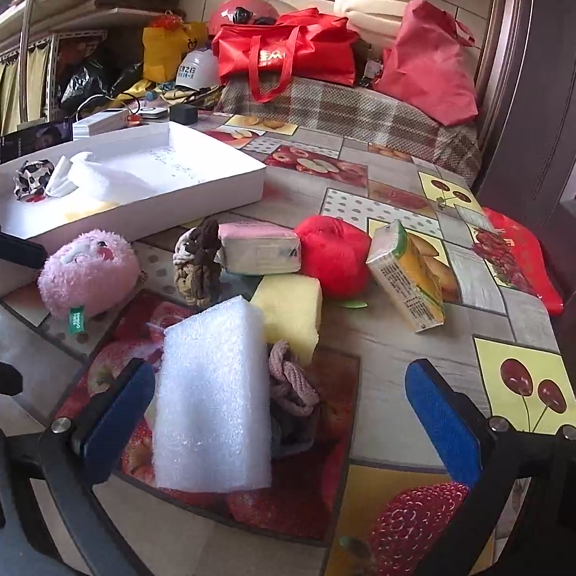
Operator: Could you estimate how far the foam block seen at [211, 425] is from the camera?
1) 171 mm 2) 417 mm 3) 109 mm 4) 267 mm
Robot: 3)
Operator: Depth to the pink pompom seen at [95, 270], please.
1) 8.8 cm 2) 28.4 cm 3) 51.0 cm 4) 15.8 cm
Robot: 4)
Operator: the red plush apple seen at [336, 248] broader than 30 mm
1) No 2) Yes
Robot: 2)
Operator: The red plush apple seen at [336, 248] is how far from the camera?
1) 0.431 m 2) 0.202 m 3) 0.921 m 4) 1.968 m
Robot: 2)
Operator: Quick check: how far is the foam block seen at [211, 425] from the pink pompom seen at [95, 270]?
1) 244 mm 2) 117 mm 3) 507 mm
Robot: 2)
